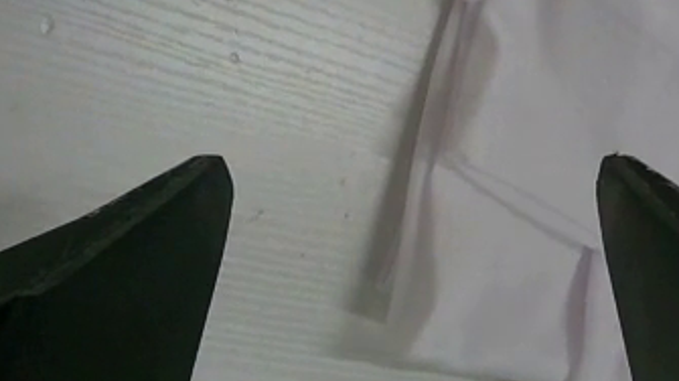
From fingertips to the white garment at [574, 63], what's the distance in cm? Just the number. 14.9
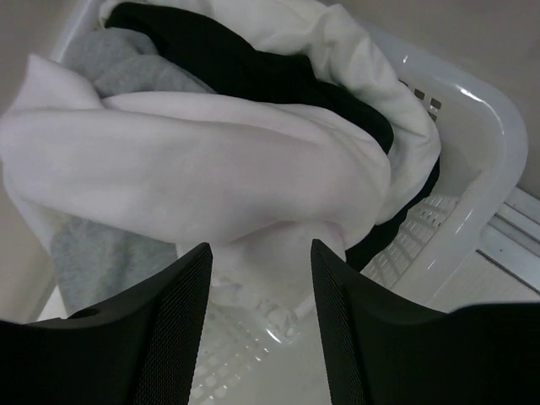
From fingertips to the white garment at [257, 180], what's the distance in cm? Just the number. 3.1
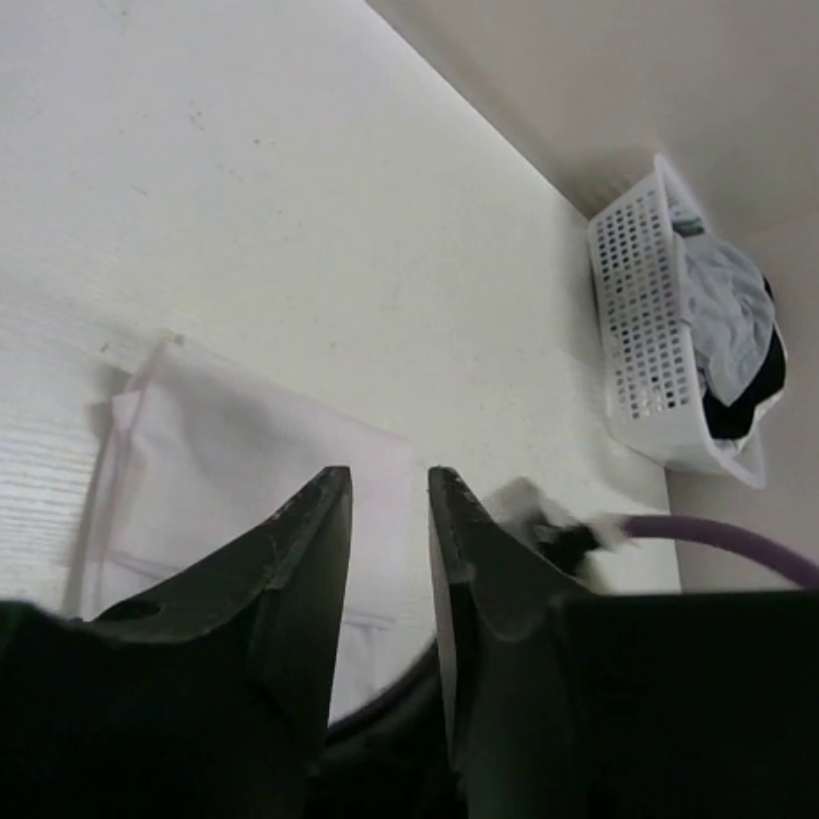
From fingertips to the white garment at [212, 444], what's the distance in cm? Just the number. 20.5
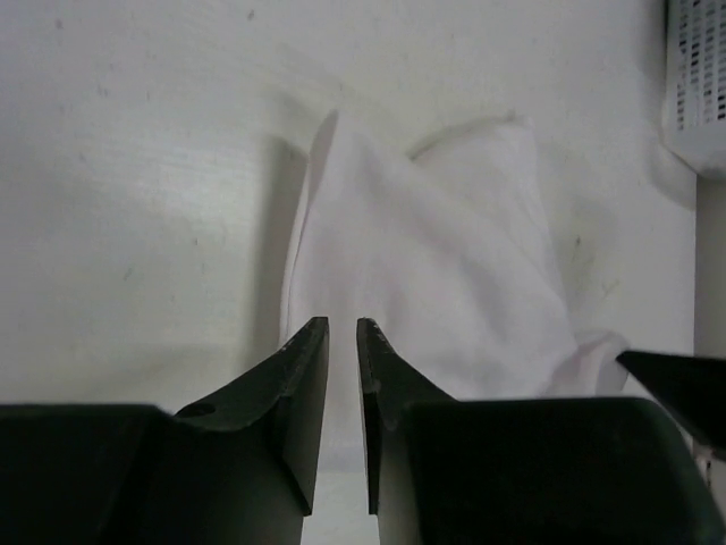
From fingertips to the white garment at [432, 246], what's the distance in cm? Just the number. 11.4
